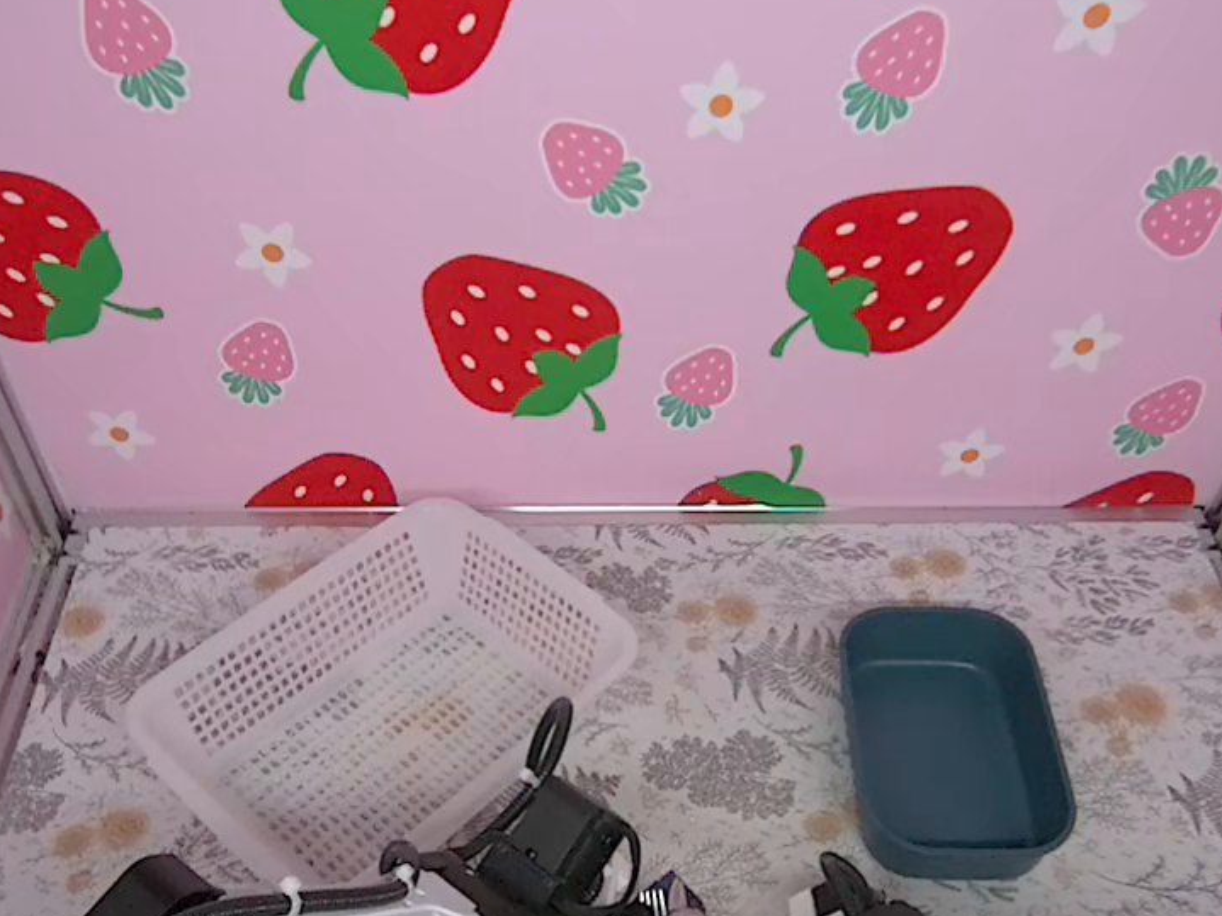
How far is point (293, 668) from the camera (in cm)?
107.2
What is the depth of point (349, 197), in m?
1.02
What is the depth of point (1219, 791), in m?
1.04
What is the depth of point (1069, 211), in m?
1.04
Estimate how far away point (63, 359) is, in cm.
113.2
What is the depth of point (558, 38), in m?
0.92
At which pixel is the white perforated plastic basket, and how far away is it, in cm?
(364, 716), 107.9 cm
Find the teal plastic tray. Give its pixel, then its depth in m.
(949, 719), 1.084 m
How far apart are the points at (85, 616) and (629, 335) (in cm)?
57.4
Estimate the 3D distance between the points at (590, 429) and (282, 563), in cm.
32.8
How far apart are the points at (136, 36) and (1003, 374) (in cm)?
79.2
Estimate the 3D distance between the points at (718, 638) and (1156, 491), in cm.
49.8
